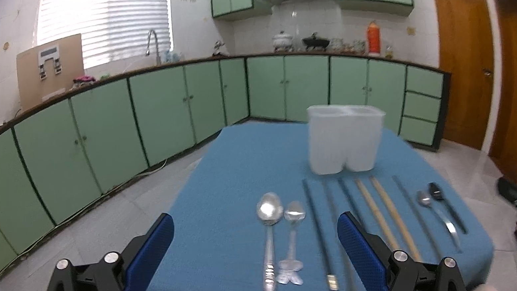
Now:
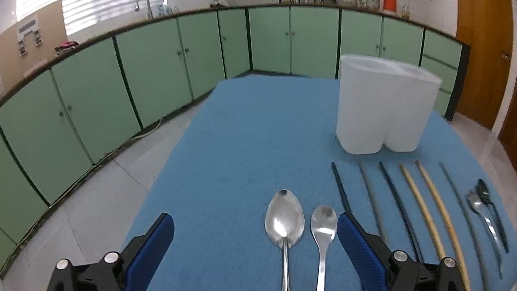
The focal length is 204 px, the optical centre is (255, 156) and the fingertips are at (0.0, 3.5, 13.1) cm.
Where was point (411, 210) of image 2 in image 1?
[361, 206]
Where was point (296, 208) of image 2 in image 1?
[277, 202]
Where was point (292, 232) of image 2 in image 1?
[274, 215]
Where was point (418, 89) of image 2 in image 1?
[365, 124]
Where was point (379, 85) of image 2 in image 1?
[332, 125]
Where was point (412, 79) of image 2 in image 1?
[357, 117]
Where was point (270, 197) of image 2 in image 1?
[260, 199]
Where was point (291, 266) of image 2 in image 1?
[273, 235]
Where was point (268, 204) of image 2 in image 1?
[259, 201]
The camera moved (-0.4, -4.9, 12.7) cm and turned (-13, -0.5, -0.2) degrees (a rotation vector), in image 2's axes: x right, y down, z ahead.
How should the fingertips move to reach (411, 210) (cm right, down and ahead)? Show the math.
Same point in image 1: (361, 206)
Lens distortion: too large to triangulate
Depth ~ 18.0 cm
Right of the camera ~ 18.0 cm
Down from the camera ~ 6.3 cm
From the fingertips = (right, down, depth) - fingertips = (18.0, 6.3, 18.0) - (0.0, 3.5, 13.1) = (18.0, 2.8, 4.9) cm
Between the fingers? no
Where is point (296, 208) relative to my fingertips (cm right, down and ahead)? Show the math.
Same point in image 1: (277, 202)
Lens distortion: small
Without the rotation = (277, 202) rotated by (13, 0.5, 0.2) degrees = (278, 155)
Disparity in y = 155 - 208 = -53 px
Pixels from centre = 155 - 156 = -1 px
Depth = (focal length * move down - pixels from centre * move ahead) / disparity = (204 * (-4.9) - (-1) * 12.7) / (-53) = (-999.6 - (-12.7)) / (-53) = -986.9 / (-53) = 18.6 cm
Right of the camera ~ 3.9 cm
Down from the camera ~ 4.9 cm
From the fingertips = (right, down, depth) - fingertips = (3.9, 4.9, 18.6) - (0.0, 3.5, 13.1) = (3.9, 1.4, 5.5) cm
Between the fingers? no
